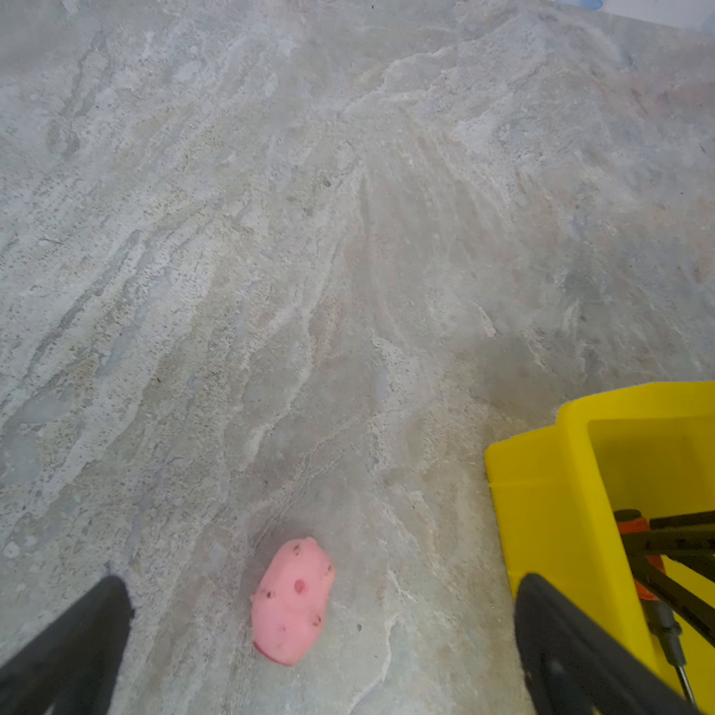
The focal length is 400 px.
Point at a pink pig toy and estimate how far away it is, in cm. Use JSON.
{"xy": [290, 599], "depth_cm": 16.4}
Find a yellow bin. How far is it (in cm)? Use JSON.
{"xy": [667, 448], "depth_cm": 26.0}
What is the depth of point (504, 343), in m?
0.257
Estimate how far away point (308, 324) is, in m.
0.231
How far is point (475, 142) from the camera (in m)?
0.304
